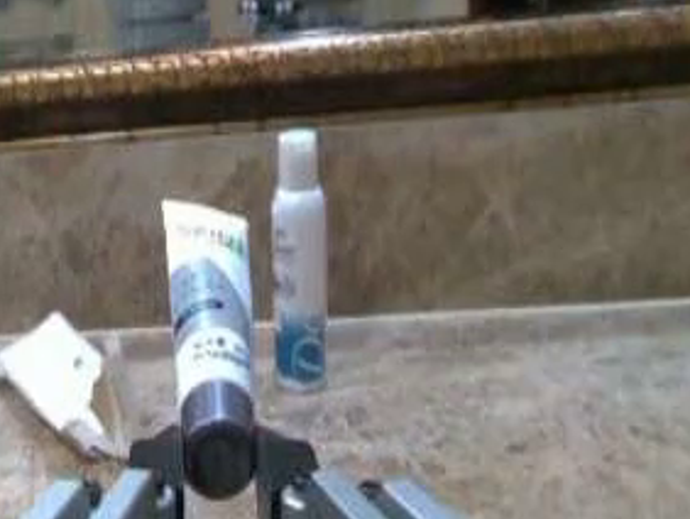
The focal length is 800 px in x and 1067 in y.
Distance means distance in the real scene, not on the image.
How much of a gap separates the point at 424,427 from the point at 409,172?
17.2 centimetres

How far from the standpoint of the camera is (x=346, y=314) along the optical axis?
0.671m

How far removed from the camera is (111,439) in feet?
1.663

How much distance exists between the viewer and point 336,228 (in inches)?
25.91

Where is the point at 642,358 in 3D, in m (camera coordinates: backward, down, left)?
(-0.614, 0.051, -0.202)

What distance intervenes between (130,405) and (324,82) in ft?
0.784

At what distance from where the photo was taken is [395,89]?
0.638 meters

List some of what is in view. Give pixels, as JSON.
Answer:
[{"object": "tube", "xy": [206, 314]}]

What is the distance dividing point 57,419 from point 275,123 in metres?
0.252

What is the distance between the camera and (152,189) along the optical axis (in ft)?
2.100

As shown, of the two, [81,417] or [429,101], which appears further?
[429,101]

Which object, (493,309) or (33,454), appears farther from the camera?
(493,309)

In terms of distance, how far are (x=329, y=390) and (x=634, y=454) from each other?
0.192m

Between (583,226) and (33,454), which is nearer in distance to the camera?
(33,454)

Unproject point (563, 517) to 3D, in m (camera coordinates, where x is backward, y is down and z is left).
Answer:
(-0.474, 0.105, -0.115)

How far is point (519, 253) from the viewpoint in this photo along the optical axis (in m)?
0.669

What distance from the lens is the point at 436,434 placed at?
0.538 meters

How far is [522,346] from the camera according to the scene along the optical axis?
62.9 cm
